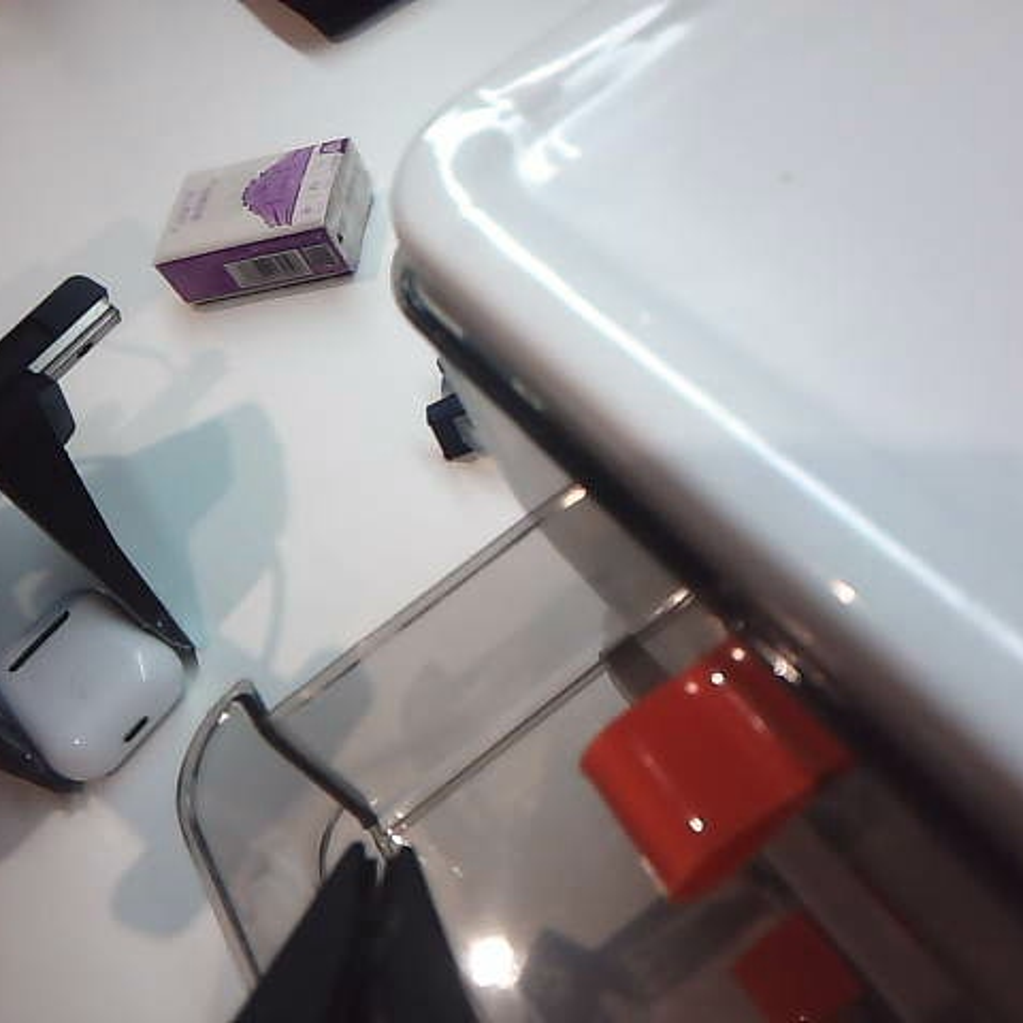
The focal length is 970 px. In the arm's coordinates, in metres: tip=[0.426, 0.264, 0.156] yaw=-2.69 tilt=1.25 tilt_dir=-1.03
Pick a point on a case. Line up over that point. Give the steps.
Case: pixel (90, 683)
Going straight down, the gripper lands: below the image
Offset right in the image ≈ -0.132 m
Offset up in the image ≈ 0.097 m
Image right, in the arm's axes = (cos(yaw), sin(yaw)) = (cos(-2.69), sin(-2.69)) = (-0.900, -0.436)
Image up, in the arm's axes = (-sin(yaw), cos(yaw)) = (0.436, -0.900)
Move = offset right × image right + offset up × image up = -0.132 × (-0.900, -0.436) + 0.097 × (0.436, -0.900) = (0.161, -0.030) m
New position = tip + move = (0.426, 0.264) + (0.161, -0.030) = (0.587, 0.234) m
Length of the move = √(0.161² + (-0.030)²) = 0.164 m
Already lined up (within 0.02 m)? 0.164 ≥ 0.02, so no
